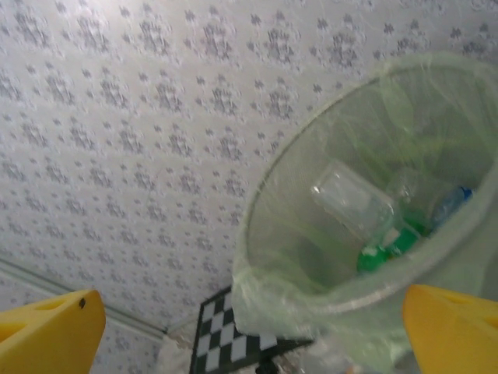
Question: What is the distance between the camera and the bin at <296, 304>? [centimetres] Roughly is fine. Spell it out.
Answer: twenty-two centimetres

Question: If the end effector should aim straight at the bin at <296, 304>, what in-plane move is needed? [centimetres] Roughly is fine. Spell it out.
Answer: right three centimetres, then down ten centimetres

